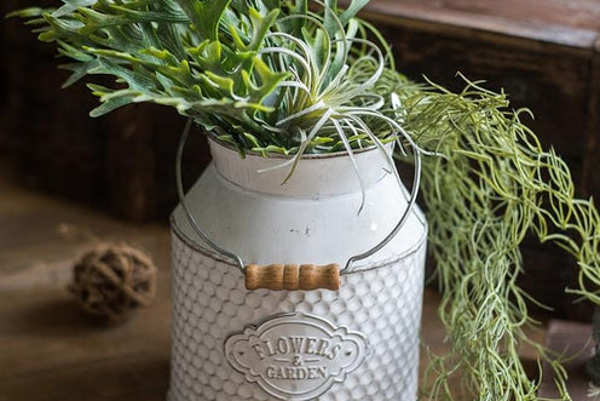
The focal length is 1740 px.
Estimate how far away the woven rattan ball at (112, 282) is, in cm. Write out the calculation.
Opposite edges: (69, 282), (156, 282)
Real span ~ 6.0 cm
Span in the image = 156 - 69 = 87 px
Depth = focal length * real span / span in the image = 1740 * 6.0 / 87 = 120.0 cm
